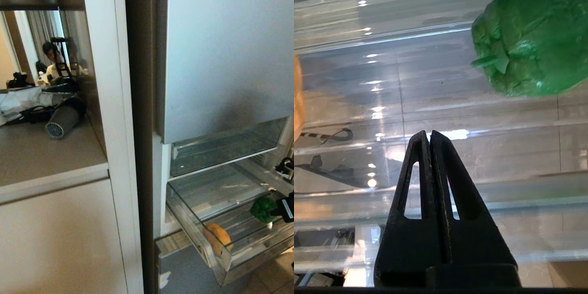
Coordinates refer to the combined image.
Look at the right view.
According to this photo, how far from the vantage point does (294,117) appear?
202 millimetres

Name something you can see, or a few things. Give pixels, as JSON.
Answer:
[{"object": "pepper", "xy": [542, 45]}]

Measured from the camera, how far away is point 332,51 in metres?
0.26

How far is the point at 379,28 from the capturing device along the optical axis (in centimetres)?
26.3

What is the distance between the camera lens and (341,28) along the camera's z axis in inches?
10.36
